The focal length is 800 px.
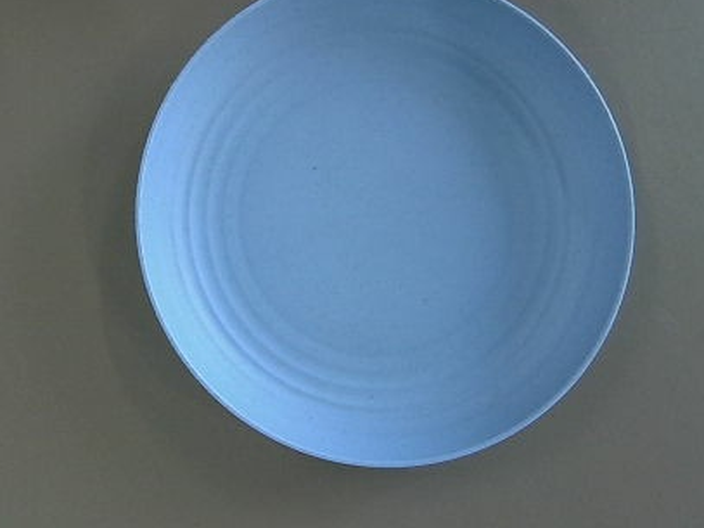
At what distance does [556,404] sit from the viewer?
1.298 ft

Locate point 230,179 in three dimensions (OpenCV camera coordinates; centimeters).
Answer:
(-5.7, -4.0, 37.6)

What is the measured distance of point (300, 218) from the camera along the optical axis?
15.04 inches

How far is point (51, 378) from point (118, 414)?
0.117 ft

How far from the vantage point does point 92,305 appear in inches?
14.59

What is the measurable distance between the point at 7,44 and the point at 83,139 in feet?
0.194

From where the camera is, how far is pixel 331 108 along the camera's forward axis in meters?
0.385

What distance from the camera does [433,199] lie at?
0.390 meters

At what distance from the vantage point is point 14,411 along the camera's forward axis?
14.34 inches

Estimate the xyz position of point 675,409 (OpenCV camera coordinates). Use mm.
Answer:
(153, 68, 402)

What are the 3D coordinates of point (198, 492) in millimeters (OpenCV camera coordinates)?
(-71, 106, 374)

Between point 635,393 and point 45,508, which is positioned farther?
point 635,393

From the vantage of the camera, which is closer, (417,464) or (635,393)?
(417,464)

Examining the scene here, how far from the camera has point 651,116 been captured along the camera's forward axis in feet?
1.330

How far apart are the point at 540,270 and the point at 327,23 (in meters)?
0.154

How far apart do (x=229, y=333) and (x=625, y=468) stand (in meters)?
0.197

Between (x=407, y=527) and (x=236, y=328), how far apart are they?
122mm

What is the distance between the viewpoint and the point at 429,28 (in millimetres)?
384

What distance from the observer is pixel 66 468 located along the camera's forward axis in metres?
0.367

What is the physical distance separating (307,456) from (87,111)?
193 millimetres
